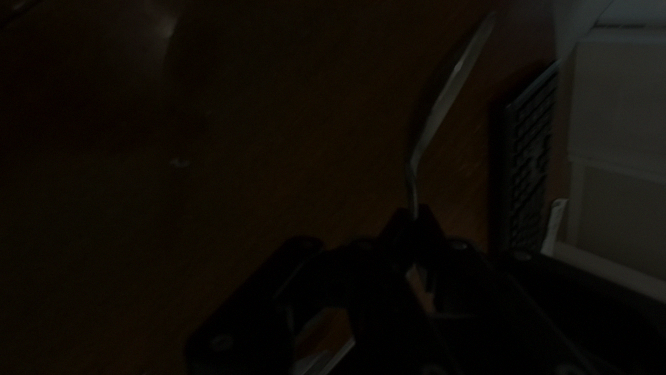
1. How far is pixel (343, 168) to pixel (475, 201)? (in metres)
about 0.226m
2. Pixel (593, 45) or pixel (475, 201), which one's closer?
pixel (475, 201)
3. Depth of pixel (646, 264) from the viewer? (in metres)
about 2.448m
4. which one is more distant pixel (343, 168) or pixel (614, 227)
pixel (614, 227)
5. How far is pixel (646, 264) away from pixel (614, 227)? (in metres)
about 0.284m
